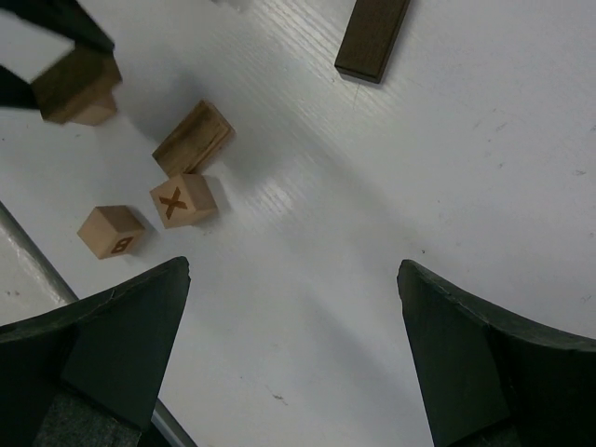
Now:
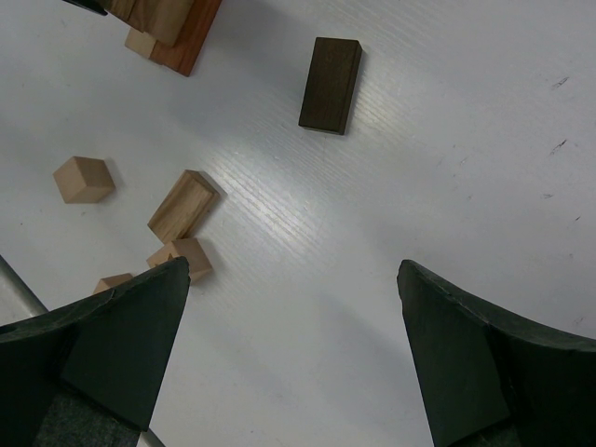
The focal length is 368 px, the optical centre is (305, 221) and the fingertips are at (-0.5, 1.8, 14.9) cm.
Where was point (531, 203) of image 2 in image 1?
[561, 178]
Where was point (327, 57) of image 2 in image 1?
out of view
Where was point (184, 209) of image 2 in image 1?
[194, 142]
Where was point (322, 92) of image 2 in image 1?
[366, 32]
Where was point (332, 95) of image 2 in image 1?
[376, 37]
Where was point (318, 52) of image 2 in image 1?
out of view
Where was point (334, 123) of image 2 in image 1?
[374, 68]
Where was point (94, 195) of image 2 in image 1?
[94, 115]
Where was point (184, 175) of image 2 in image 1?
[200, 105]
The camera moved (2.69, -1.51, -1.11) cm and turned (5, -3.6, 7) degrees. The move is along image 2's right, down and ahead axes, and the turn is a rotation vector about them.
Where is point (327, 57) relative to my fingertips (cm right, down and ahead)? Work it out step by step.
Same point in image 1: out of view, so can't triangulate
Estimated depth ≈ 24.1 cm
Right of the camera = (x - centre x) × depth / focal length = (327 - 305) × 24.1 / 368 = 1.4 cm
Down from the camera = (y - centre y) × depth / focal length = (57 - 221) × 24.1 / 368 = -10.7 cm
From the fingertips = (right, down, depth) - fingertips = (1.4, -10.7, 24.1) - (-0.5, 1.8, 14.9) = (1.9, -12.5, 9.2) cm
Between the fingers? no
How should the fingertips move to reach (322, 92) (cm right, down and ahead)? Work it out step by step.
Same point in image 1: (366, 32)
Lens distortion: small
With the camera's turn undone = (366, 32) rotated by (-5, 3.6, -7) degrees = (366, 62)
Shift in x = 366 - 322 = 44 px
Pixels from centre = 366 - 305 = 61 px
Depth = (focal length × move right - pixels from centre × move ahead) / shift = (368 × 2.69 - 61 × (-1.11)) / 44 = (989.92 - (-67.71)) / 44 = 1057.63 / 44 = 24.0 cm
Right of the camera = (x - centre x) × depth / focal length = (322 - 305) × 24.0 / 368 = 1.1 cm
Down from the camera = (y - centre y) × depth / focal length = (92 - 221) × 24.0 / 368 = -8.4 cm
From the fingertips = (right, down, depth) - fingertips = (1.1, -8.4, 24.0) - (-0.5, 1.8, 14.9) = (1.6, -10.2, 9.1) cm
Between the fingers? no
